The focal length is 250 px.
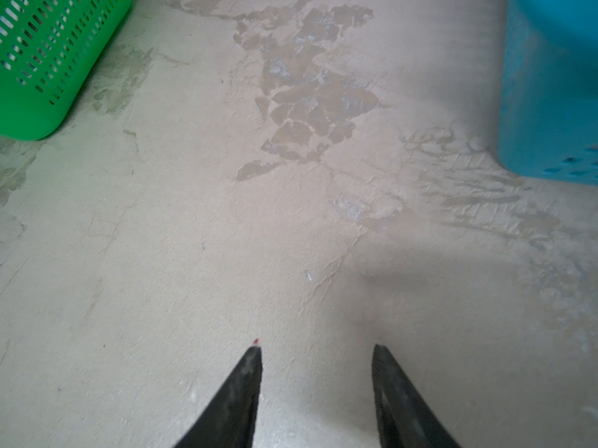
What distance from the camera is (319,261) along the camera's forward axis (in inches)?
6.18

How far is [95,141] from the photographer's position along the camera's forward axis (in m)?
0.25

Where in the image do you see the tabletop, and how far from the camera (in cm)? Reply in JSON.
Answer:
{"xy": [194, 233], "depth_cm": 18.8}

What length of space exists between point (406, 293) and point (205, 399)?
130mm

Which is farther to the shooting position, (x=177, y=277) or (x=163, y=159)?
(x=163, y=159)

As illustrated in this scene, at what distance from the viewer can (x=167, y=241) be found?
19.2 centimetres

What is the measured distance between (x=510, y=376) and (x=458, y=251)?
0.06 m

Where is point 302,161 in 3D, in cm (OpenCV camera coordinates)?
(0.3, -4.2, 18.1)

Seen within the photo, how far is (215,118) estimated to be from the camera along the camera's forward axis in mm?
215

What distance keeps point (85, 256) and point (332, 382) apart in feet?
0.67

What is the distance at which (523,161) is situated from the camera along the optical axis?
0.12 metres

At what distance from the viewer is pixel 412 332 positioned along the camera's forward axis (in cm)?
13.2

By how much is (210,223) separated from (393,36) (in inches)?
7.66

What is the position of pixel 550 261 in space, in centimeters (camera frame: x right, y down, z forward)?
(13.2, 1.8, 12.3)

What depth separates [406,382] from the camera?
0.07 metres

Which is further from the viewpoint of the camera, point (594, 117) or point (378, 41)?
point (378, 41)

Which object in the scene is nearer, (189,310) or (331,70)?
(189,310)

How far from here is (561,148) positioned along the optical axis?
0.317 feet
